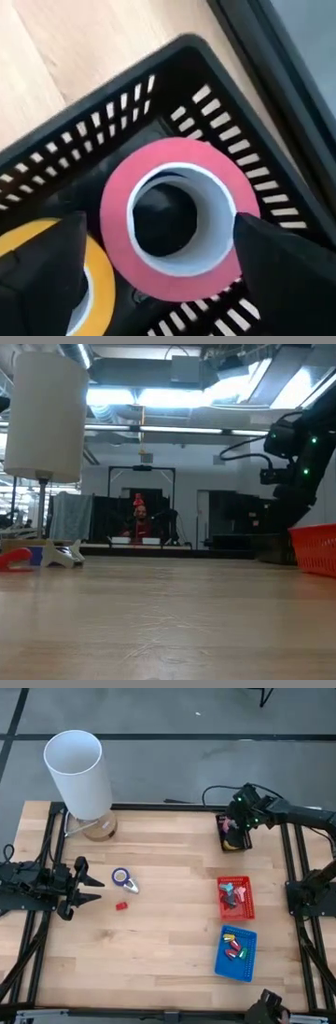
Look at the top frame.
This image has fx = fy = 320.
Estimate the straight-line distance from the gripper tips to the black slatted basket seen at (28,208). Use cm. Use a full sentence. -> Distance from the claw tips to the black slatted basket seen at (28,208) is estimated at 7.6 centimeters.
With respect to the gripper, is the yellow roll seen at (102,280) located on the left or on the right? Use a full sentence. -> The side of the gripper that the yellow roll seen at (102,280) is on is the left.
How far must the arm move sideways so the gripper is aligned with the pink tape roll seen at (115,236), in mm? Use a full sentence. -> Measured left/right from the fingertips, the pink tape roll seen at (115,236) sits 17 millimeters left.
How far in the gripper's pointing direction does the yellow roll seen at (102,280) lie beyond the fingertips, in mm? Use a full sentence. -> The remaining forward travel before the fingers are even with the yellow roll seen at (102,280) is 8 millimeters.
